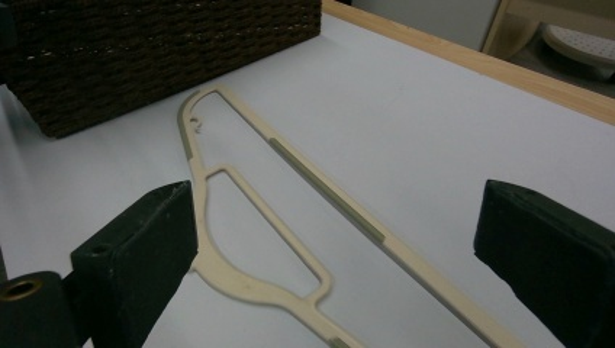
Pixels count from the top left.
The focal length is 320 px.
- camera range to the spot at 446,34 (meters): 1.412
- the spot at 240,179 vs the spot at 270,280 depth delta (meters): 0.063
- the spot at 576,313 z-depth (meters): 0.066
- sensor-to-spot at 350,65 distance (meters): 0.412
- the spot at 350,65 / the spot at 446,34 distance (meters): 1.251
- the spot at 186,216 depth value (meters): 0.085
